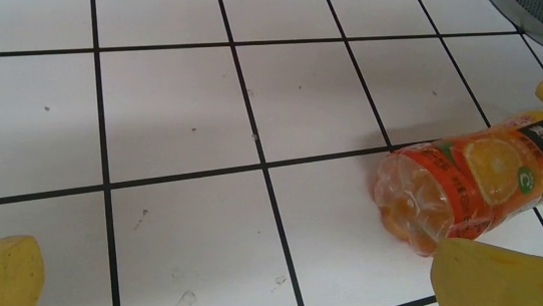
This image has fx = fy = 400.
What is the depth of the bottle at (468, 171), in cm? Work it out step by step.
Real span ≈ 5.4 cm
Edge pixels: (458, 137), (485, 229)
Span in pixels = √((485 − 458)² + (229 − 137)²) = 96 px
Depth = focal length × real span ÷ span in pixels = 400 × 5.4 ÷ 96 = 22.5 cm
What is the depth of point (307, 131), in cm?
28.1
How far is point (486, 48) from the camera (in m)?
0.37
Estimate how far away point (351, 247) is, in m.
0.25
